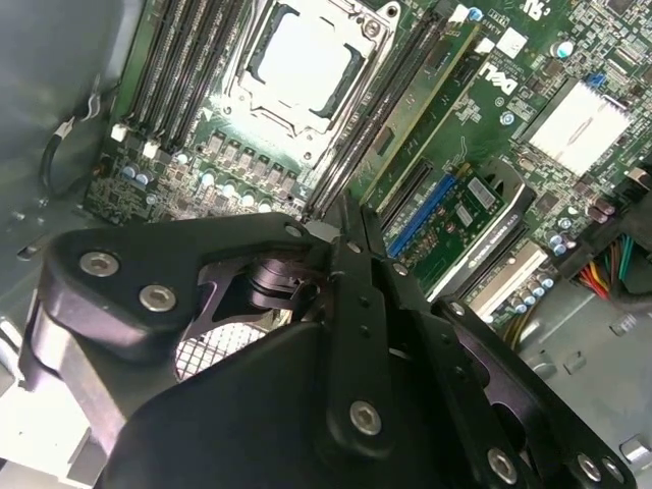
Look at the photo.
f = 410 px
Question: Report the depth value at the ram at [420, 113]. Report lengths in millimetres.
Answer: 228 millimetres

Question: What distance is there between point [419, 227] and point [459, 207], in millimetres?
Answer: 39 millimetres

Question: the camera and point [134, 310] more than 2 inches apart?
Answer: yes

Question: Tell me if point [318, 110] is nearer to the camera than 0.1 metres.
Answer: no

